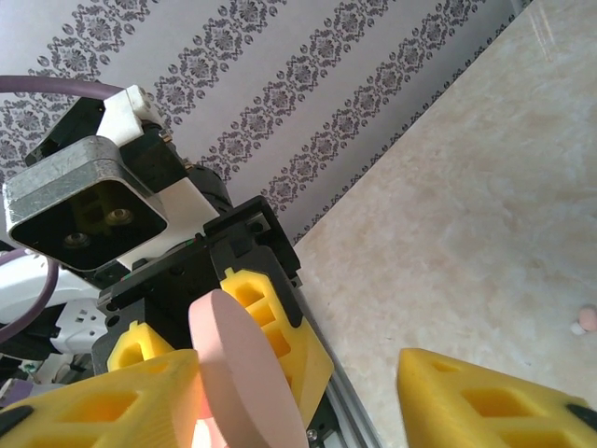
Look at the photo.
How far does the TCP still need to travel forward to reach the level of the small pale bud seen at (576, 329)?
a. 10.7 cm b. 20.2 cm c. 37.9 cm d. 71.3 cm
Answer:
b. 20.2 cm
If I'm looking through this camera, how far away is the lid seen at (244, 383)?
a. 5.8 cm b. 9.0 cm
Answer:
b. 9.0 cm
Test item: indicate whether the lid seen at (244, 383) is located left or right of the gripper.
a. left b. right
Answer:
a. left
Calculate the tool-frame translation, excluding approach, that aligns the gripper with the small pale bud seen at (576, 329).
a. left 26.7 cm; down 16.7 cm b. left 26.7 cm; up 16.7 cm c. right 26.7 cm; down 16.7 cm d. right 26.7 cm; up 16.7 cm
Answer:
c. right 26.7 cm; down 16.7 cm
